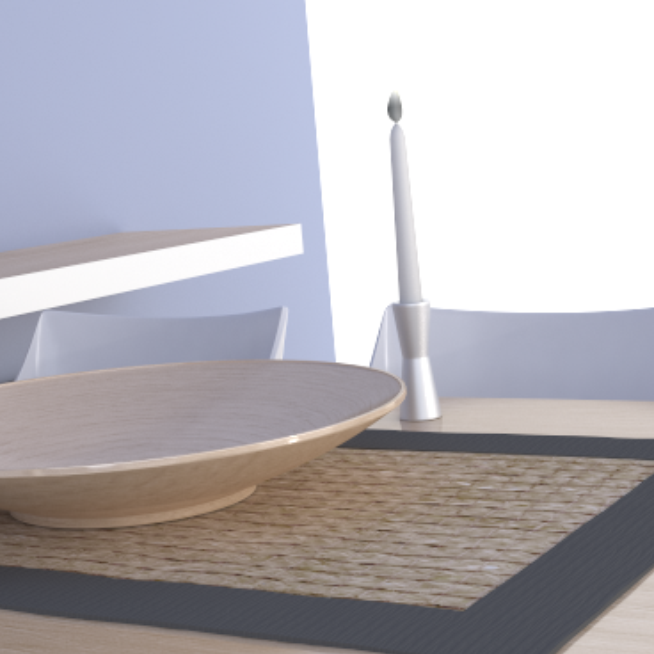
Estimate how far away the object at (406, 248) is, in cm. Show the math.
Edges: (398, 95), (419, 420)
Physical span ~ 34.3 cm
Span in the image = sqrt((419 - 398)**2 + (420 - 95)**2) = 326 px
Focal length ~ 1580 px
Distance = focal length * physical span / span in the image = 1580 * 34.3 / 326 = 166.2 cm
